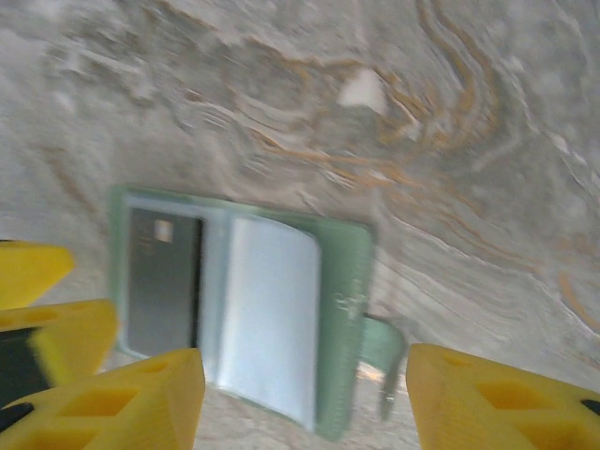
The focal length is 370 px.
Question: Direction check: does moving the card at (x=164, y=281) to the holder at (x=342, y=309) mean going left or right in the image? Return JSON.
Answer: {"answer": "right"}

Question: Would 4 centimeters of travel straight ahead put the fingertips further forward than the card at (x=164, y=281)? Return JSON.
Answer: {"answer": false}

